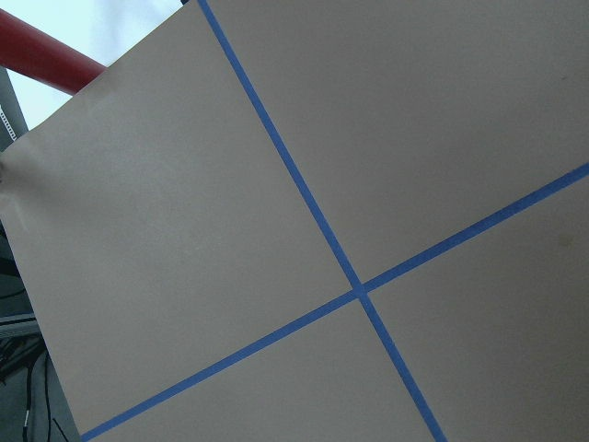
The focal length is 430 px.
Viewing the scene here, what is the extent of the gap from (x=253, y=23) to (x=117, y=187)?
0.833ft

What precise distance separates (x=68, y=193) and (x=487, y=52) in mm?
511

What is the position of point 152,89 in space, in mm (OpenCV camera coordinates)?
(-173, -163, 521)

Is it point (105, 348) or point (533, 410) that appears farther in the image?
point (105, 348)

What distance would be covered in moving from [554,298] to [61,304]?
0.55 meters

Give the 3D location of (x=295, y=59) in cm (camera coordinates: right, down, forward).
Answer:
(0.1, -17.8, 46.5)

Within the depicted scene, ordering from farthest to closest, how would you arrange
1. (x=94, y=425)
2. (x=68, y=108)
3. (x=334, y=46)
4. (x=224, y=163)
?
(x=68, y=108), (x=94, y=425), (x=224, y=163), (x=334, y=46)

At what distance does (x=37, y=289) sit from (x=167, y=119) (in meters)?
0.28

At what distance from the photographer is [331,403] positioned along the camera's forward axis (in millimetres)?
428

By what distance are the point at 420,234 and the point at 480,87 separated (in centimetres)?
14.9

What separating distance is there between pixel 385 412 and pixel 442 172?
0.778 ft

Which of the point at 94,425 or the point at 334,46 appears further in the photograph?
the point at 94,425

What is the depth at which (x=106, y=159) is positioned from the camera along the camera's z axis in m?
0.54

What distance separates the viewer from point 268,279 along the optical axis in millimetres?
458

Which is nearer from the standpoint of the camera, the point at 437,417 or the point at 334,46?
the point at 437,417

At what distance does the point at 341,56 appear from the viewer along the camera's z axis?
17.66 inches

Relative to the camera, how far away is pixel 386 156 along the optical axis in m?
0.43

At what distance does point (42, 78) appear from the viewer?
56.1 cm

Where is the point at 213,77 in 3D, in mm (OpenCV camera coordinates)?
(-94, -168, 495)

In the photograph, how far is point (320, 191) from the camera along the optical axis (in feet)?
1.46

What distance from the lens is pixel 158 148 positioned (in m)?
0.51

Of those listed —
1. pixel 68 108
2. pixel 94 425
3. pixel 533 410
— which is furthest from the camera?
pixel 68 108

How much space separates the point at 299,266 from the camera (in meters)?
0.45
